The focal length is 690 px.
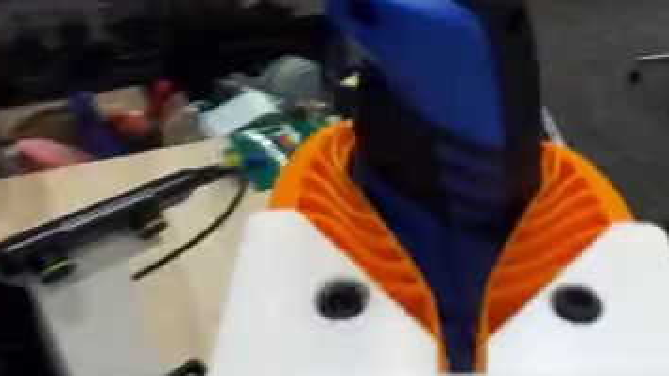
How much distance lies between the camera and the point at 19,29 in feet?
9.863

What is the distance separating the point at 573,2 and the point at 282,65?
3005 mm

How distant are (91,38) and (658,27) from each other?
9.267 feet

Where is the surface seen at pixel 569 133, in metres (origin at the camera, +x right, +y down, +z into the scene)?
(0.935, -0.213, 2.651)

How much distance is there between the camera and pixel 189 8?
2.770 m

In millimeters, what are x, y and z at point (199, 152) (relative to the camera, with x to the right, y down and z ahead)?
(-198, -56, 1073)

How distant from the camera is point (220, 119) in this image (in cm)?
121.5

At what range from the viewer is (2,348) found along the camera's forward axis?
1.614 feet

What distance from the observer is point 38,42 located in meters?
2.912

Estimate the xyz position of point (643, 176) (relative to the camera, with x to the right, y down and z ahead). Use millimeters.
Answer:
(1118, -34, 2388)

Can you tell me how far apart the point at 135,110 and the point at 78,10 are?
2106 millimetres

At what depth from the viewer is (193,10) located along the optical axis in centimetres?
275.3

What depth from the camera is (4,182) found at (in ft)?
3.409

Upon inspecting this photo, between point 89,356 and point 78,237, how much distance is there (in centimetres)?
7.7

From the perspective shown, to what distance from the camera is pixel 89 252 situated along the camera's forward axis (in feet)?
1.512

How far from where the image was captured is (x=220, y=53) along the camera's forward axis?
8.484 ft

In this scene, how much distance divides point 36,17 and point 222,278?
2.682 meters

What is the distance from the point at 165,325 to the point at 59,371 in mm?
331
